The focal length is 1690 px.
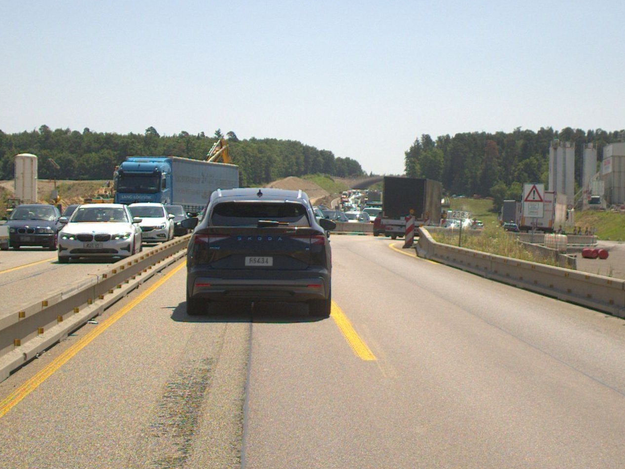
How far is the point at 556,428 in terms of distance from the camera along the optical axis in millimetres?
11462

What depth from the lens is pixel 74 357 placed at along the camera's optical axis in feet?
51.8

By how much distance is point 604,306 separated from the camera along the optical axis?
2551cm

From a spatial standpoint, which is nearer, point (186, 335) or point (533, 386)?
point (533, 386)

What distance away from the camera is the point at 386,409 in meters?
12.2

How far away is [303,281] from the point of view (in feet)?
65.0

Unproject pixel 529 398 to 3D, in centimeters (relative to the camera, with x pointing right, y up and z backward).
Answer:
(169, -127, -1321)

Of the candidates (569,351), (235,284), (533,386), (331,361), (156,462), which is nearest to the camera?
(156,462)

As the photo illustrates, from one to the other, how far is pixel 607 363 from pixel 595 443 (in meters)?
5.65

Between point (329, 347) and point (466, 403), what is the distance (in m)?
4.53

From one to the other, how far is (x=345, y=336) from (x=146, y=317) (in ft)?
11.4

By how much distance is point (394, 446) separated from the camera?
10378 millimetres

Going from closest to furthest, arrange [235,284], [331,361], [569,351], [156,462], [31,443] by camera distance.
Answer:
[156,462] → [31,443] → [331,361] → [569,351] → [235,284]

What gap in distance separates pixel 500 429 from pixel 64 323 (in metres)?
7.06

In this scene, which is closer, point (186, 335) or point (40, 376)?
point (40, 376)

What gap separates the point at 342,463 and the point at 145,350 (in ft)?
22.6

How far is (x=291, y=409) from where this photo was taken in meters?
12.1

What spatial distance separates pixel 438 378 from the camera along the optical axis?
14.5 m

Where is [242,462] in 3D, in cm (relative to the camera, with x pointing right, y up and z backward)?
(-40, -129, -958)

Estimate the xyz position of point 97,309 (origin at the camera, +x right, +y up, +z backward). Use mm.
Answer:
(-2558, -894, -20080)

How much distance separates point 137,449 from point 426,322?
11.3 m

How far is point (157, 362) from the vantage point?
50.2 feet

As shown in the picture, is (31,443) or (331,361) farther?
(331,361)
